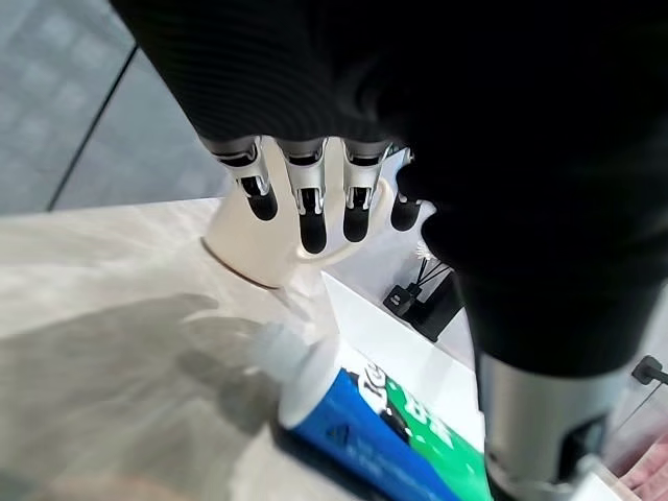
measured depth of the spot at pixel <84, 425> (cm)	10.3
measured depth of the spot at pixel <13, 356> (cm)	10.6
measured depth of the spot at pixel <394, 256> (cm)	65.5
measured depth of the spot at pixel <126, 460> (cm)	10.3
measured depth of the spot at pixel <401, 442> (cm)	14.4
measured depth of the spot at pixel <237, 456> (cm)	12.6
